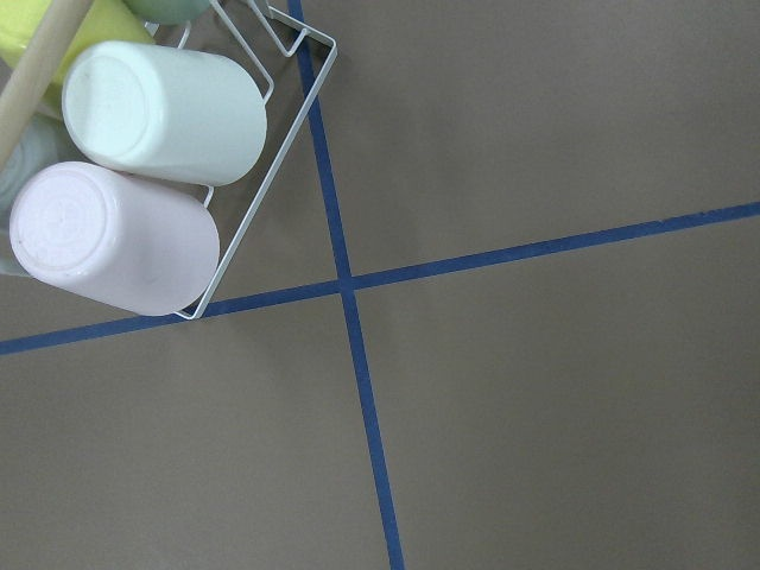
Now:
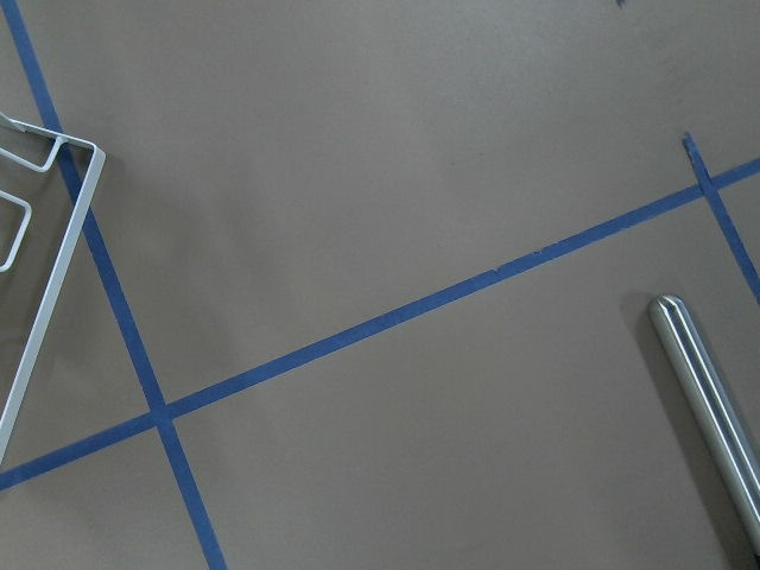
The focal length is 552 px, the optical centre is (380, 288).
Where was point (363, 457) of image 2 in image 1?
[508, 358]
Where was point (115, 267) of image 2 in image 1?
[330, 152]
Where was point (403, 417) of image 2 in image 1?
[549, 332]
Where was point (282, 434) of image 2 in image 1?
[443, 322]
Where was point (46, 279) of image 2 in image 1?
[272, 150]
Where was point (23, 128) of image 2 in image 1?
[273, 15]
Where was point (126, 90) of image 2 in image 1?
out of view
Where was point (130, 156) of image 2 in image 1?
[358, 56]
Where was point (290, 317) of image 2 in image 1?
[469, 225]
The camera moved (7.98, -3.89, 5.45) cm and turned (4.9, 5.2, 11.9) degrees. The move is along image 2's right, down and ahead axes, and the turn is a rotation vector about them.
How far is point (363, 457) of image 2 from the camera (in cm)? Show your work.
In image 1: (508, 358)
Lens distortion: small
Without the rotation = (508, 358) rotated by (-4.9, -5.2, -11.9) degrees = (474, 382)
Parallax in x = 474 - 363 = 111 px
Pixels from centre = 474 - 380 = 94 px
Depth = (focal length * move right - pixels from centre * move ahead) / parallax = (552 * 7.98 - 94 * 5.45) / 111 = (4404.96 - 512.3) / 111 = 3892.66 / 111 = 35.1 cm
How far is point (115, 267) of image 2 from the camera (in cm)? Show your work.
In image 1: (330, 152)
Lens distortion: small
Without the rotation = (330, 152) rotated by (-4.9, -5.2, -11.9) degrees = (258, 218)
Parallax in x = 258 - 115 = 143 px
Pixels from centre = 258 - 380 = -122 px
Depth = (focal length * move right - pixels from centre * move ahead) / parallax = (552 * 7.98 - (-122) * 5.45) / 143 = (4404.96 - (-664.9)) / 143 = 5069.86 / 143 = 35.5 cm
